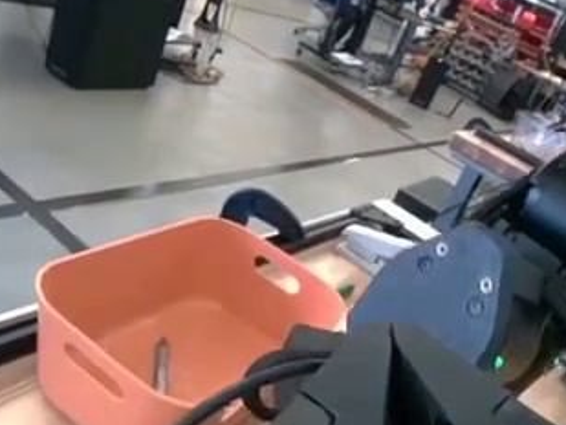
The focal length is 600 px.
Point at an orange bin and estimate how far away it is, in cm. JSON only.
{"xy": [184, 343], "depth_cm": 46.8}
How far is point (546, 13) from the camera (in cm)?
490.9
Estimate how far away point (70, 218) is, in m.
2.164
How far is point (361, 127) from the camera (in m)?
4.812
